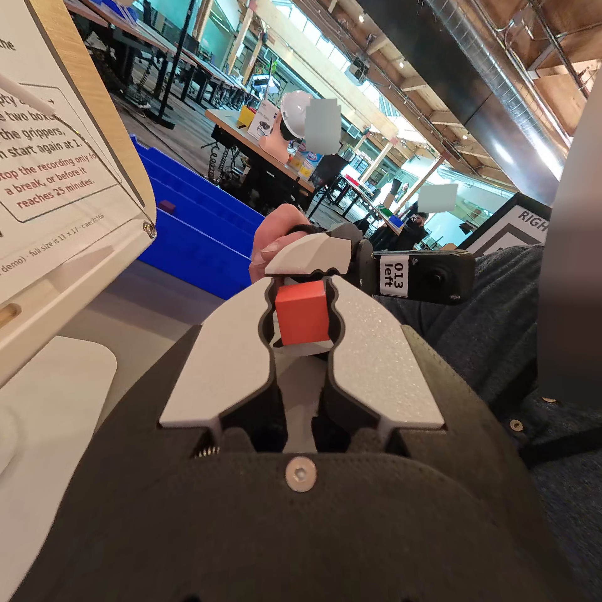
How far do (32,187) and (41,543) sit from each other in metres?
0.222

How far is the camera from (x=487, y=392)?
309 millimetres

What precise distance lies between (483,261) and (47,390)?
551 mm

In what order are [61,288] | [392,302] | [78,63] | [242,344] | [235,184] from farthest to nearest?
[235,184] > [392,302] > [78,63] > [61,288] > [242,344]

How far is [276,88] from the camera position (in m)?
3.040

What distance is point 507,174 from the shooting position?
4.132m

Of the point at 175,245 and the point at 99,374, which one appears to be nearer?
the point at 99,374

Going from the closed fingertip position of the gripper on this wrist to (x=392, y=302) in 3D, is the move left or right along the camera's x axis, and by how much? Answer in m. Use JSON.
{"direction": "right", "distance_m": 0.160}

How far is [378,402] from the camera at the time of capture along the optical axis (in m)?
0.066

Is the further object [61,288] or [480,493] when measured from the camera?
[61,288]

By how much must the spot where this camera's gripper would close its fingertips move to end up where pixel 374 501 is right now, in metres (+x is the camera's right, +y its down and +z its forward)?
(0.013, 0.046, -0.098)

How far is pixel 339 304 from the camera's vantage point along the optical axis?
10.4 centimetres

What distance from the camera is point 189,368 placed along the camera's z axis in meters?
0.076

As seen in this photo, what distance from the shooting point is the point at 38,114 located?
0.429 ft

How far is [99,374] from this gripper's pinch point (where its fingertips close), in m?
0.245

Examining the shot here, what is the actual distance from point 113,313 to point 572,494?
0.506 metres

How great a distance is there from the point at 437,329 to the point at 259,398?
1.253ft

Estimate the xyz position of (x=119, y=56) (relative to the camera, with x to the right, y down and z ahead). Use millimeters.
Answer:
(-2093, -2811, 2909)

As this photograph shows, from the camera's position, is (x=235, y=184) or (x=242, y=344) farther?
(x=235, y=184)

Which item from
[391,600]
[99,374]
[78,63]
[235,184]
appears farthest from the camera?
[235,184]

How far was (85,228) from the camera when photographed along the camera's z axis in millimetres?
142

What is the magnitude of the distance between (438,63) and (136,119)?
3.803 meters

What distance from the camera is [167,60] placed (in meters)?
3.268

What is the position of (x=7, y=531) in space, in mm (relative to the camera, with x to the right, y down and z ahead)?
(-188, 148, 162)

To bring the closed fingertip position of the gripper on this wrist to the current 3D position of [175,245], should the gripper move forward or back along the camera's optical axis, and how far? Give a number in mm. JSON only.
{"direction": "forward", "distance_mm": 230}

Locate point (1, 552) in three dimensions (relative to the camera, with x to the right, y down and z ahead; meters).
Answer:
(-0.185, 0.155, 0.156)

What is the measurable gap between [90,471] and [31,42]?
21.6 cm
